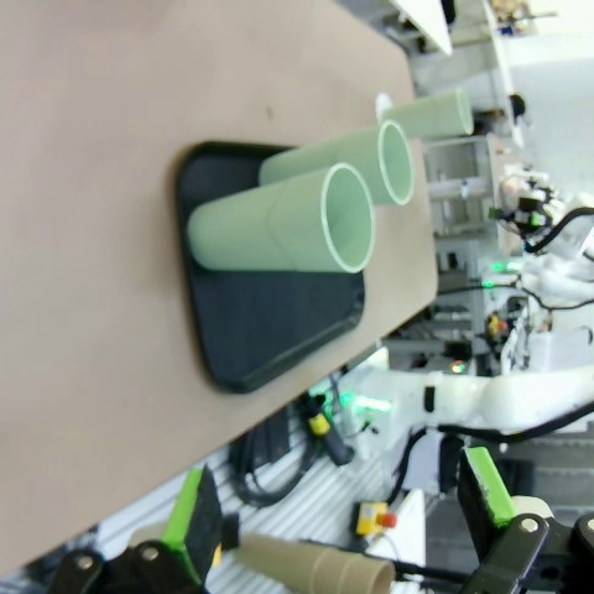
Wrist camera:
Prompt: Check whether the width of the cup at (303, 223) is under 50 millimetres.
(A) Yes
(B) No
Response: B

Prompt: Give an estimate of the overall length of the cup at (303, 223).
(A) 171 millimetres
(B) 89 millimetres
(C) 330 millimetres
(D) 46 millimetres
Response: A

